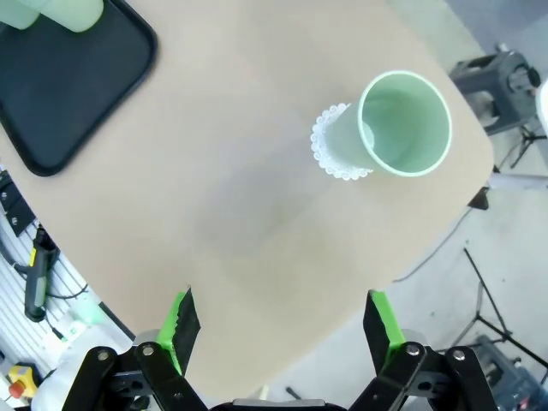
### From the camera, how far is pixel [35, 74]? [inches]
Close to 13.1 in.

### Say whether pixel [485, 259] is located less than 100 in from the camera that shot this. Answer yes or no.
Yes

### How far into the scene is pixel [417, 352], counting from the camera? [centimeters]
About 8.9 cm from the camera.

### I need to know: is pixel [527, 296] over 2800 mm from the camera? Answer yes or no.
No

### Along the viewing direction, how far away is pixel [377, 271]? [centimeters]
About 40.8 cm from the camera.

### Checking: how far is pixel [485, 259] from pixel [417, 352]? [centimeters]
About 166.6 cm, straight-line.

